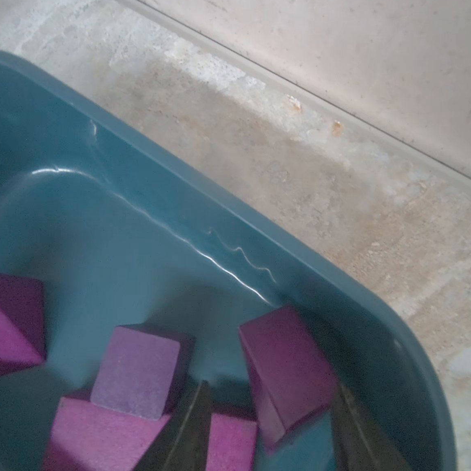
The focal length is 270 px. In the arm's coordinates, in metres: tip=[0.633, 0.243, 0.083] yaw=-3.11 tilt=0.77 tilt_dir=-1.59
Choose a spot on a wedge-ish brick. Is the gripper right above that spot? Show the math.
Wedge-ish brick: pixel (284, 355)
Where the gripper would land: (271, 385)
Offset right in the image ≈ 0.005 m
Offset up in the image ≈ 0.010 m
Image right, in the arm's axes = (cos(yaw), sin(yaw)) = (cos(-3.11), sin(-3.11)) = (-1.000, -0.032)
Image up, in the arm's axes = (-sin(yaw), cos(yaw)) = (0.032, -1.000)
Move = offset right · image right + offset up · image up = 0.005 · (-1.000, -0.032) + 0.010 · (0.032, -1.000) = (-0.005, -0.010) m
Goal = tip + move = (0.633, 0.243) + (-0.005, -0.010) = (0.628, 0.233) m
Distance to move = √((-0.005)² + (-0.010)²) = 0.011 m
Lined up (within 0.02 m)? 0.011 < 0.02, so yes
